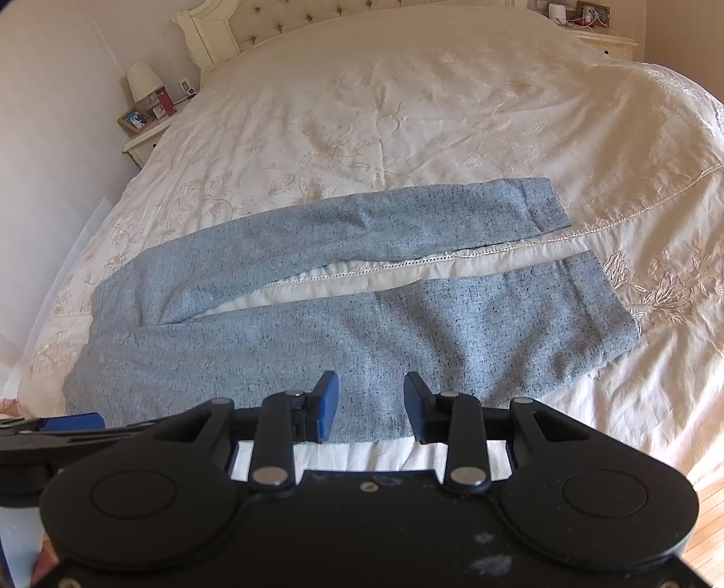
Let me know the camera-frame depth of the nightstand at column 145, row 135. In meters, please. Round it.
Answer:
1.46 meters
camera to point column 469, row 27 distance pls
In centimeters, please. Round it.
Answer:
96 centimeters
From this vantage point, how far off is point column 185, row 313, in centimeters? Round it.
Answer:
46 centimeters
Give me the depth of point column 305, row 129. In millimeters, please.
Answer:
716 millimeters
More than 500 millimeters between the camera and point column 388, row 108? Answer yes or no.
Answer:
yes
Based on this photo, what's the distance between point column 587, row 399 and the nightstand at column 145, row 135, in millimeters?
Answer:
2190 millimeters
